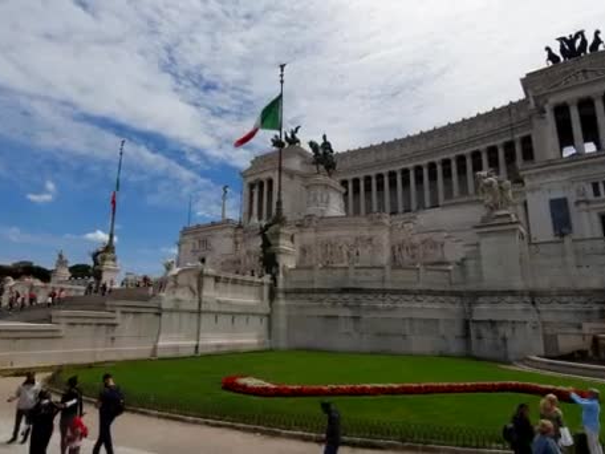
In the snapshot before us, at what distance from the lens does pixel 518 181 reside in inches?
2698

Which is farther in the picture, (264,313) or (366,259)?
(366,259)

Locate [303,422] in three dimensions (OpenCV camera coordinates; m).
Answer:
(-0.01, 4.70, 10.01)

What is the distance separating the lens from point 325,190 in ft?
192

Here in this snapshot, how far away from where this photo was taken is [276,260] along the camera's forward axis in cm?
3101

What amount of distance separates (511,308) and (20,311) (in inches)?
1204

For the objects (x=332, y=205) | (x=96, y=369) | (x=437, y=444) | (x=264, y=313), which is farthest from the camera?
(x=332, y=205)

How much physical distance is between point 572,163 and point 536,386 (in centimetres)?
4162

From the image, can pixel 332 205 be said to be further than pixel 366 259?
Yes

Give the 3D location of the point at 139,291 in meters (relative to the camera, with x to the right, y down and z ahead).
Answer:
(-9.98, 3.95, 24.63)

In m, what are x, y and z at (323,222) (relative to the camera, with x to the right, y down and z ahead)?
(2.39, -0.56, 51.33)

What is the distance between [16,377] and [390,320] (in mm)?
21156

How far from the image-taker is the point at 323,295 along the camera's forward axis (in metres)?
29.4

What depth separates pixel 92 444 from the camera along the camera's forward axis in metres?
8.18

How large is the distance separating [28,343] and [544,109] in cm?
7460

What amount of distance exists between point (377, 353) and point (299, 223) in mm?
26878

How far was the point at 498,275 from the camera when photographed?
27629 mm

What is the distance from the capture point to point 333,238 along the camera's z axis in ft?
164

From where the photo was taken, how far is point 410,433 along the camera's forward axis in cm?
932

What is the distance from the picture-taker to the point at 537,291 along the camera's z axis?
26661mm

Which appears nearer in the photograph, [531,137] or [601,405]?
[601,405]

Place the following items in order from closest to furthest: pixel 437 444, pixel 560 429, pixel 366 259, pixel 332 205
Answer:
pixel 560 429 < pixel 437 444 < pixel 366 259 < pixel 332 205

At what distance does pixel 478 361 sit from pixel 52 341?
22.3 metres
